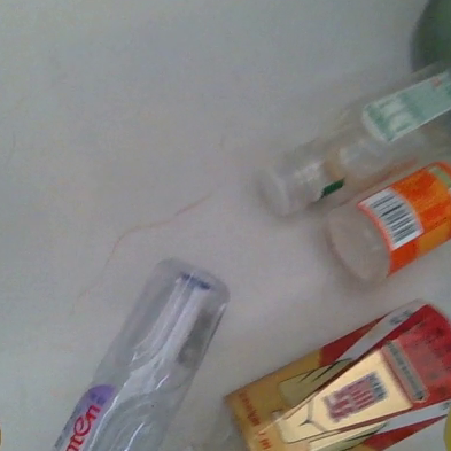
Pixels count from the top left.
To line up with the gripper, the orange-brown label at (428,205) must be moved to the left in this image.
To line up with the gripper, the barcoded orange bottle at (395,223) should be shifted sideways, as seen in the image, to the left.
